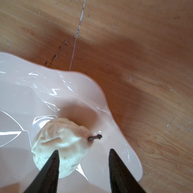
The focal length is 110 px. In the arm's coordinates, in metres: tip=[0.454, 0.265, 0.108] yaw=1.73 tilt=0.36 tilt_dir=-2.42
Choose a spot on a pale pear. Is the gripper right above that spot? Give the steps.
Pale pear: at (60, 142)
Going straight down, the gripper lands at: (86, 139)
Gap right in the image ~ -0.029 m
Gap up in the image ~ -0.004 m
Image right, in the arm's axes = (cos(yaw), sin(yaw)) = (cos(1.73), sin(1.73)) = (-0.159, 0.987)
Image up, in the arm's axes = (-sin(yaw), cos(yaw)) = (-0.987, -0.159)
Move = gap right * image right + gap up * image up = -0.029 * (-0.159, 0.987) + (-0.004) * (-0.987, -0.159) = (0.009, -0.028) m
Goal = tip + move = (0.454, 0.265) + (0.009, -0.028) = (0.463, 0.237) m
Length of the move = sqrt(0.009**2 + (-0.028)**2) = 0.029 m
Lined up (within 0.02 m)? 0.029 >= 0.02, so no
